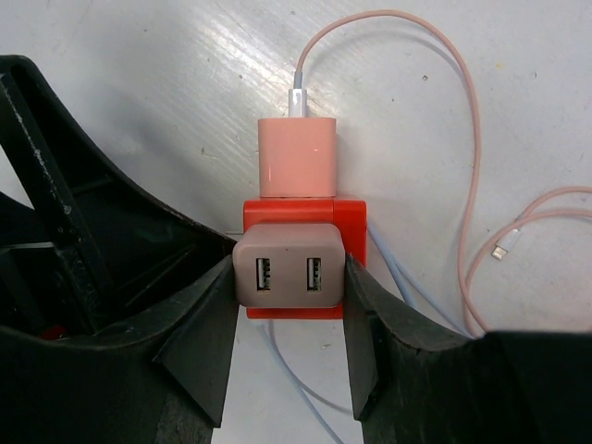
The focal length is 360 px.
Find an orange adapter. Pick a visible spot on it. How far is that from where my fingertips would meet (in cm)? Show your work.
Where the fingertips would meet: at (290, 265), depth: about 14.9 cm
Orange adapter: at (289, 256), depth: about 13.1 cm
Forward = object depth - fingertip depth = 13.1 - 14.9 = -1.8 cm
Right of the fingertips: about 0.0 cm
Down from the fingertips: about -0.5 cm
Total distance = sqrt(forward^2 + right^2 + down^2) = sqrt((-1.8)^2 + 0.0^2 + (-0.5)^2) = 1.9 cm
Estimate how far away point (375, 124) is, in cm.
21.3
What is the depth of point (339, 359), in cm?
23.7
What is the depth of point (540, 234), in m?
0.220
